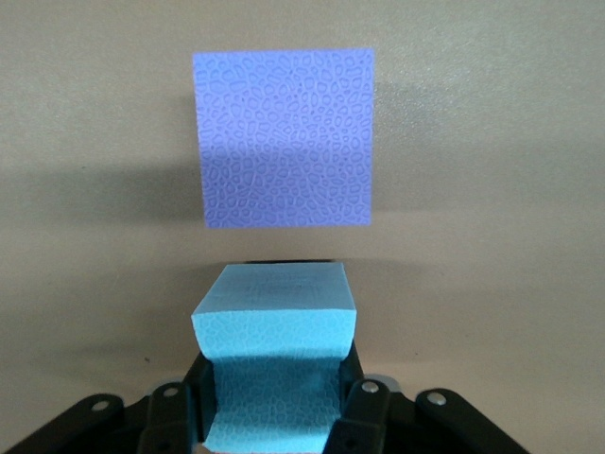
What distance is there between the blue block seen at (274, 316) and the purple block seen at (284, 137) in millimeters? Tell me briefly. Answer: It's about 66 millimeters.
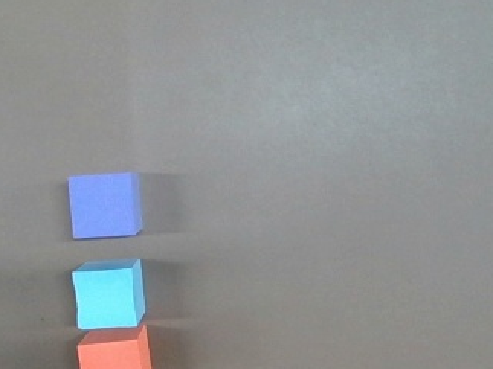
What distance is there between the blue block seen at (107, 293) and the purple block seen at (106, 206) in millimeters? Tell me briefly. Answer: It's about 86 millimeters.
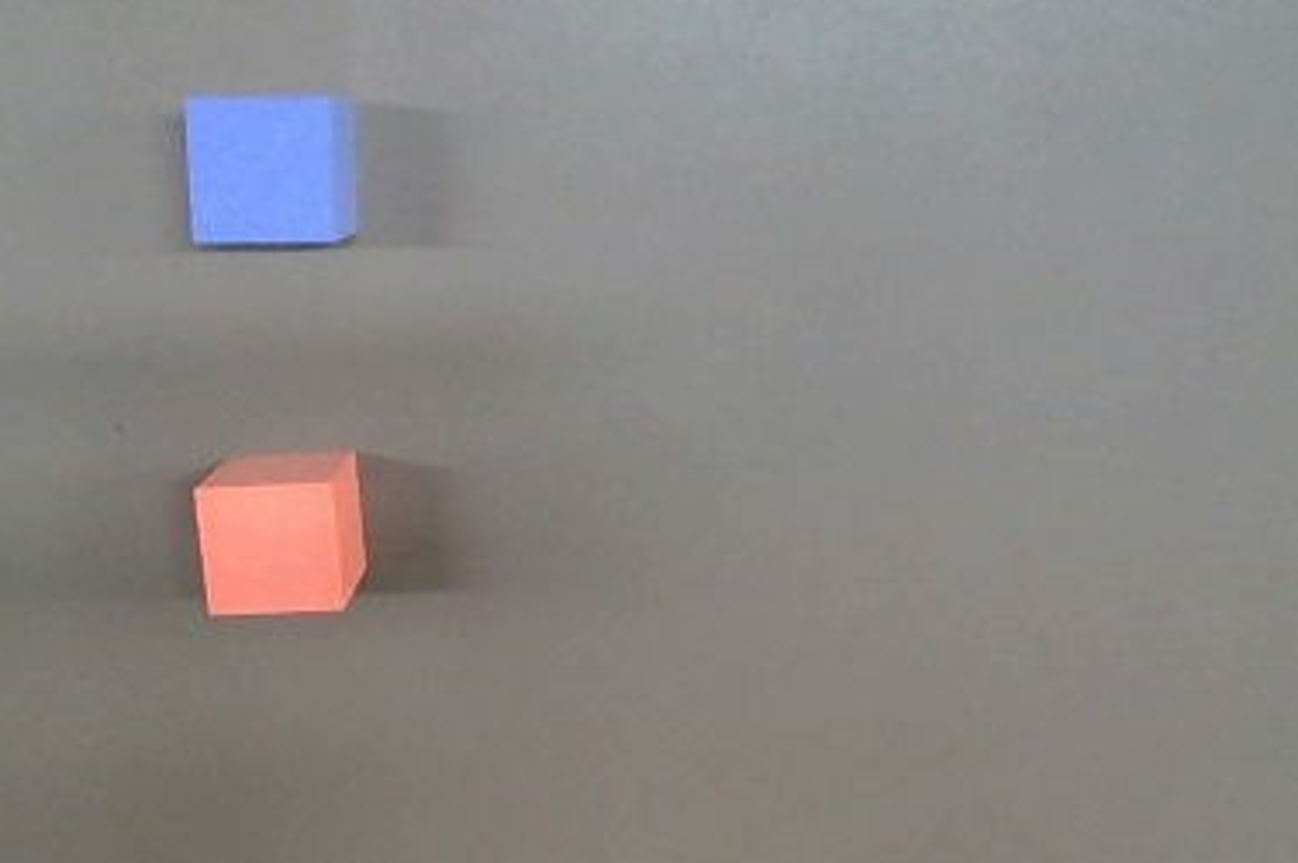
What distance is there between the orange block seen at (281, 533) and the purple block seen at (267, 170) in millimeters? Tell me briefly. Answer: It's about 158 millimeters.
